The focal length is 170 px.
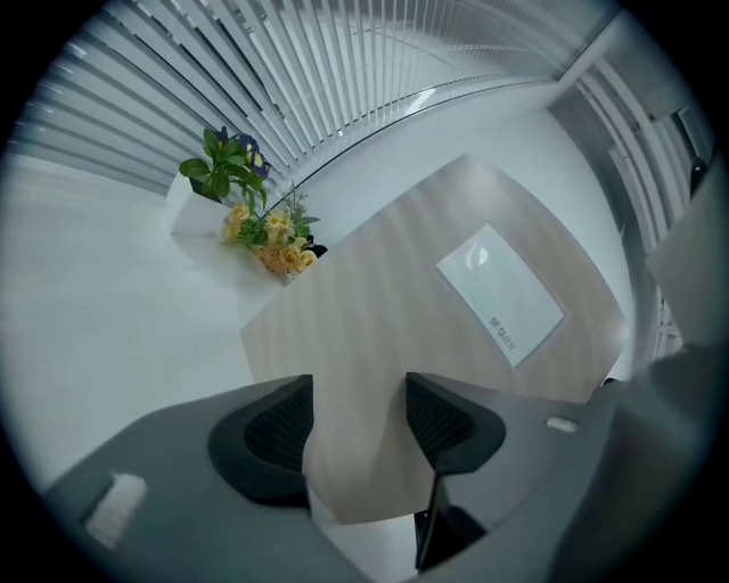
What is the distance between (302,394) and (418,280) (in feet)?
0.32

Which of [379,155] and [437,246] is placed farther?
[379,155]

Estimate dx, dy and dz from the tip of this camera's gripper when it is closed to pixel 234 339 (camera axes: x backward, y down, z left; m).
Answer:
(-0.052, 0.005, 0.160)

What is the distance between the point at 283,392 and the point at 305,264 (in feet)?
0.86

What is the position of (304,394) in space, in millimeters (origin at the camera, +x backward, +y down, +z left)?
(-85, 60, 36)

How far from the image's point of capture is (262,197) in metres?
0.18

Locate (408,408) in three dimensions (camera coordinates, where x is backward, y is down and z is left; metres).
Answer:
(-0.091, 0.073, -0.024)

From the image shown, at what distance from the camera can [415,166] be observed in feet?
1.52

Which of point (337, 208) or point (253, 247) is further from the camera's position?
point (337, 208)

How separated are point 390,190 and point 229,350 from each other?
52.8cm

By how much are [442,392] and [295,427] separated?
0.251 feet

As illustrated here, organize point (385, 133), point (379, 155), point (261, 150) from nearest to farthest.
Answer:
point (261, 150), point (385, 133), point (379, 155)

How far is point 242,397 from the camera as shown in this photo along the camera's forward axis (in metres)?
0.06

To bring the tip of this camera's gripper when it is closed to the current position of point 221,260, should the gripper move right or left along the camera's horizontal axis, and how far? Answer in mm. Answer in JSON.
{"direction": "left", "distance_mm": 222}

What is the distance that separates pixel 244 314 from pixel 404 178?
0.54 m

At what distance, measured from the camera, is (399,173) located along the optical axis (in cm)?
46.6

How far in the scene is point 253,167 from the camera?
149 millimetres

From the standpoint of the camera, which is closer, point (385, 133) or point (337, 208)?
point (385, 133)

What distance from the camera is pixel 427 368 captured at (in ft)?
0.31

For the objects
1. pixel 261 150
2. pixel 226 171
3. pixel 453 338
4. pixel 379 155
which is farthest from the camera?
pixel 379 155

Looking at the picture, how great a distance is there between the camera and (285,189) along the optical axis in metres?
0.35

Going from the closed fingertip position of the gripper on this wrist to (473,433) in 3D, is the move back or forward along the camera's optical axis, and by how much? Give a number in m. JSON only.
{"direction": "back", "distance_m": 0.068}

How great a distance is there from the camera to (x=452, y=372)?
0.09 metres

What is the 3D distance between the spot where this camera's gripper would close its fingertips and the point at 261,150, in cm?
39.3

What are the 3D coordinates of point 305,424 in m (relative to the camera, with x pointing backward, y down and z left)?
(-0.082, 0.080, 0.037)

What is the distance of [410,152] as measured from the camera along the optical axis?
447 mm

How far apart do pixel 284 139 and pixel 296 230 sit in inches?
7.35
